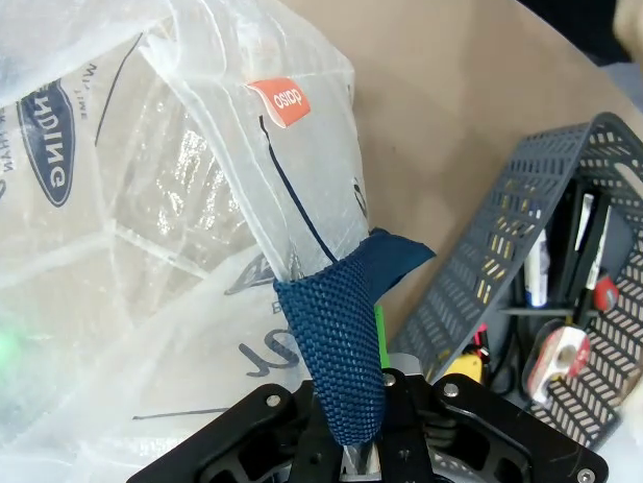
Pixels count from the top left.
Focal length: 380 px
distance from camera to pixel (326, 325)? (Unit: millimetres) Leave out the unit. 84
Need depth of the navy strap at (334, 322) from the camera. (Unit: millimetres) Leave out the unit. 84
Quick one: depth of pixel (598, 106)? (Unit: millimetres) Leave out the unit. 307
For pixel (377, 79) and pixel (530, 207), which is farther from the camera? pixel (377, 79)
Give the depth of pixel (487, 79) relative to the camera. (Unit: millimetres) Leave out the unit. 318
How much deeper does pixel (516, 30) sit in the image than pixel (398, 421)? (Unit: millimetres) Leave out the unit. 223
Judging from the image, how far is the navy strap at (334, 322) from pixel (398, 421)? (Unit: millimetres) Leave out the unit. 29
